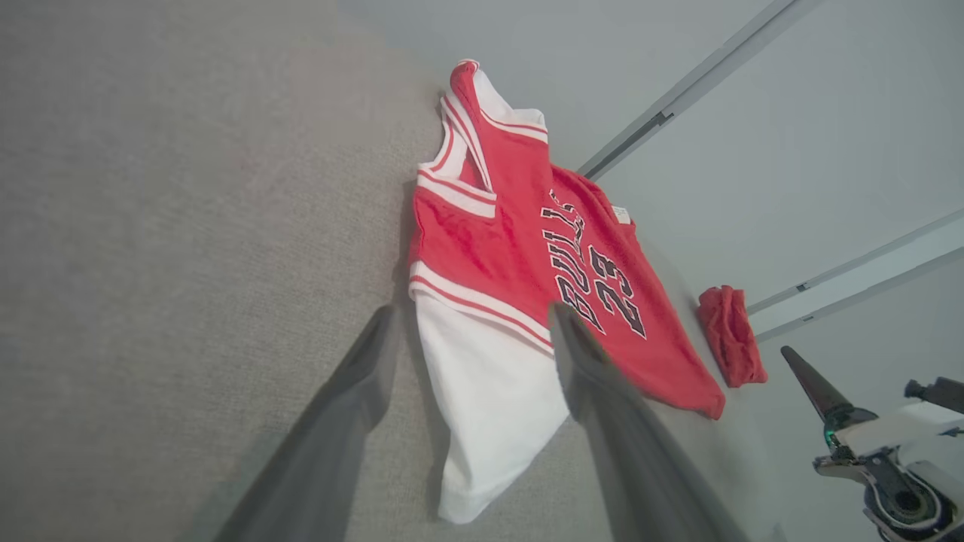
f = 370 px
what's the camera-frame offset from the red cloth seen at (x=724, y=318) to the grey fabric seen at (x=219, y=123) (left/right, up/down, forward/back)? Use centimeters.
left by 48.4 centimetres, up by 12.7 centimetres, back by 35.6 centimetres
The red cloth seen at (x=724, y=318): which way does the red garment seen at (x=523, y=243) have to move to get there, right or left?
right
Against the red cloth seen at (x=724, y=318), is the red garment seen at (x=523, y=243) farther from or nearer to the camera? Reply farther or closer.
closer
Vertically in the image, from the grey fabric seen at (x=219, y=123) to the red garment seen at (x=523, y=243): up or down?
down
